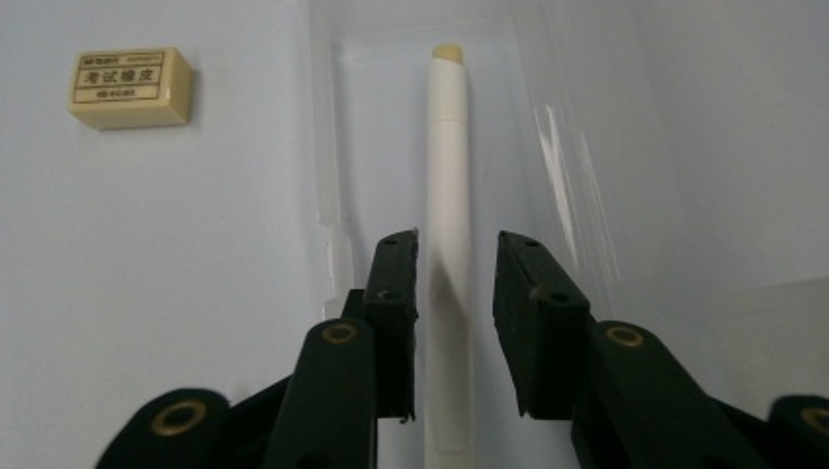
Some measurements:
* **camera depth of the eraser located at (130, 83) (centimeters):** 14
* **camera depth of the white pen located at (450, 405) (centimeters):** 10
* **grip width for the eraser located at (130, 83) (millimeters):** 24
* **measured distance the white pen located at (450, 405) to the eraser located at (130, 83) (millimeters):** 138
